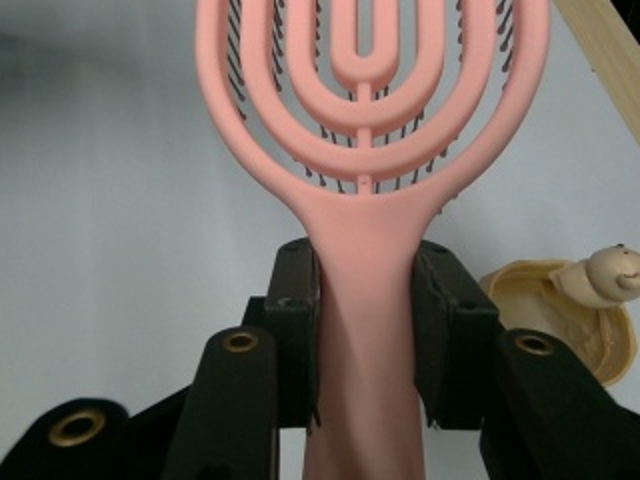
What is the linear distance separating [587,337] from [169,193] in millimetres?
269

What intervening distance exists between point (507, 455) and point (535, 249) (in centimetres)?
27.9

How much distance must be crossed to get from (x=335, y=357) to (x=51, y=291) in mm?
240

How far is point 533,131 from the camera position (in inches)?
13.84

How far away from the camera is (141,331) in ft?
0.844

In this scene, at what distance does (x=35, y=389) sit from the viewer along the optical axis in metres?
0.239

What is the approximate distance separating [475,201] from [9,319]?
0.312 meters

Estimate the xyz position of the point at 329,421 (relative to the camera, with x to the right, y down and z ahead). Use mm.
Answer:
(2, 34, 83)

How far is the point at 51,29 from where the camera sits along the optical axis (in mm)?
330

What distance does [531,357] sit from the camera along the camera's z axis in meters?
0.064

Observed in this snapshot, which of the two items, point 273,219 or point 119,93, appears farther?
point 119,93

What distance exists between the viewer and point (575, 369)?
6.2cm

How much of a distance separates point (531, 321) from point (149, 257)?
23.9 cm

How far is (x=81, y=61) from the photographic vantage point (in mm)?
323

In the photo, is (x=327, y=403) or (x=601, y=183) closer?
(x=327, y=403)

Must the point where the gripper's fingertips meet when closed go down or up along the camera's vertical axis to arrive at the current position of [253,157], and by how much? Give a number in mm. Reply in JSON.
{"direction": "up", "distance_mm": 24}

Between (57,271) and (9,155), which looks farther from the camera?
(9,155)

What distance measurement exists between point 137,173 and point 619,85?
414 millimetres

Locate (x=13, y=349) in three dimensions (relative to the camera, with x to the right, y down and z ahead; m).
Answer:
(-0.175, 0.062, 0.245)

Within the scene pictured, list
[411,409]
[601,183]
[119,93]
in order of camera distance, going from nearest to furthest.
[411,409], [119,93], [601,183]

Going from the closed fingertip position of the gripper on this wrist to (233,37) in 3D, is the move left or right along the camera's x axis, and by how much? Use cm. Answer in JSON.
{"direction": "left", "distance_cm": 3.0}

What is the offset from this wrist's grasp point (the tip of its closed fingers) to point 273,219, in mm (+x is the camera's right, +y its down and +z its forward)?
(-40, -21, 182)

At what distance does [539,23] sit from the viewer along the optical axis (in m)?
0.093

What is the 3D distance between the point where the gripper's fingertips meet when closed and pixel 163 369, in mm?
184

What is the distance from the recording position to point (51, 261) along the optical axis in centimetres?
26.5

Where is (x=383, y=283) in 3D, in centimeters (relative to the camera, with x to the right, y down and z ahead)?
(1.3, 0.9, 8.7)

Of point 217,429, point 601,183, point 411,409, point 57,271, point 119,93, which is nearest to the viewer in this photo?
point 217,429
